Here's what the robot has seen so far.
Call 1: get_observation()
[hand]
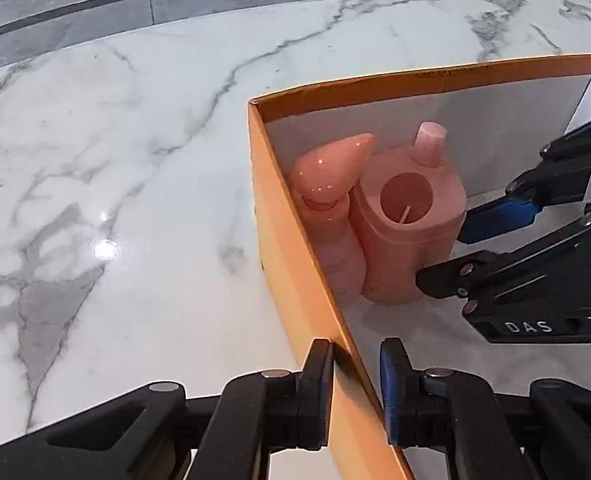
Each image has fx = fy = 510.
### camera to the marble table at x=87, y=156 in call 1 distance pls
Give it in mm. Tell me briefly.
Around 355 mm.

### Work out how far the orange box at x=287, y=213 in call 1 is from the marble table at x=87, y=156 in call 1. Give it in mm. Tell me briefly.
Around 239 mm, point to point.

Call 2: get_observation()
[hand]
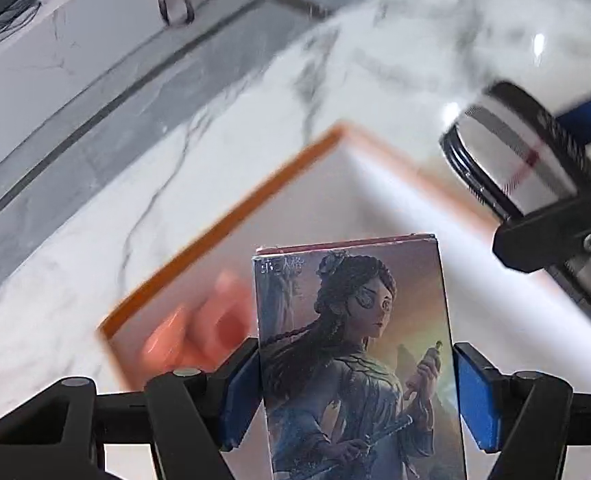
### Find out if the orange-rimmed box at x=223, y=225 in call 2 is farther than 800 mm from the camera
no

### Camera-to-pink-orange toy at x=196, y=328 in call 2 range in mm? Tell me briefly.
340 mm.

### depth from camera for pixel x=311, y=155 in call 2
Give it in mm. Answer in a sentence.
The camera is 350 mm from pixel x=311, y=155 in call 2.

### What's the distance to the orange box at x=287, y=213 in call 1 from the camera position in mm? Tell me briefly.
Roughly 178 mm from the viewpoint.

